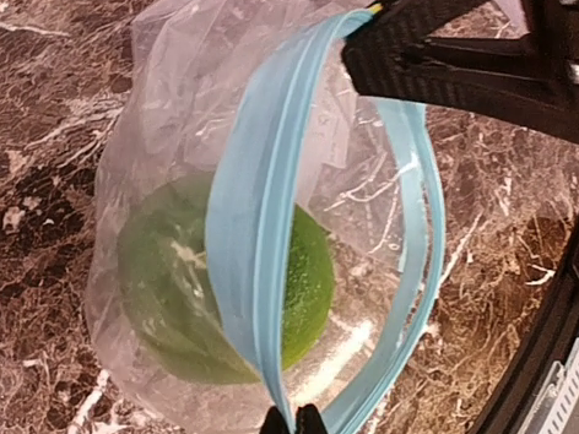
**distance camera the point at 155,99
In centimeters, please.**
Roughly 25.8 centimeters.

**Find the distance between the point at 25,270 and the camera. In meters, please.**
I'd estimate 0.204 meters.

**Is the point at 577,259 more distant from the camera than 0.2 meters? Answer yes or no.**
Yes

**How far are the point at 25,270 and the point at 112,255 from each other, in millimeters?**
It's about 53 millimeters.

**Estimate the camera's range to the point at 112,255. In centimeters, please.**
It's about 22.5 centimeters away.

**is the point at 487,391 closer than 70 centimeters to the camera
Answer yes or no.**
Yes

